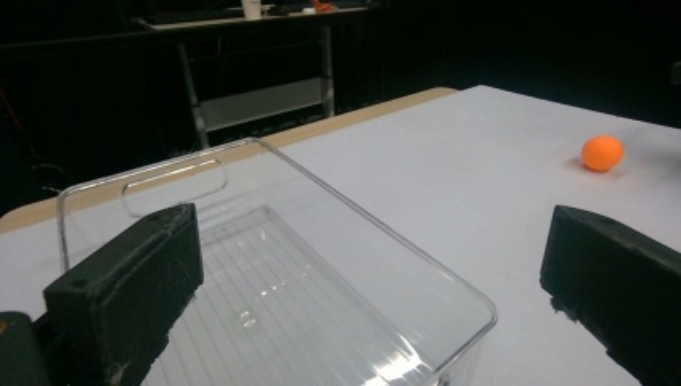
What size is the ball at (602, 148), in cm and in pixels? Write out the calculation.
Real size: about 4.3 cm
Edge pixels: (602, 135), (602, 172)
Size in pixels = 172 - 135 = 37 px
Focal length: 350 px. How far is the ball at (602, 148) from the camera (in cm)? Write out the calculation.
Depth = focal length * real size / size in pixels = 350 * 4.3 / 37 = 40.7 cm
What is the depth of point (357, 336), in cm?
23.6
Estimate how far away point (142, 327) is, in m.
0.064
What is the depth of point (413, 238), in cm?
32.6
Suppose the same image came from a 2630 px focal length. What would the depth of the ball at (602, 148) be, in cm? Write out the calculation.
Depth = focal length * real size / size in pixels = 2630 * 4.3 / 37 = 305.6 cm
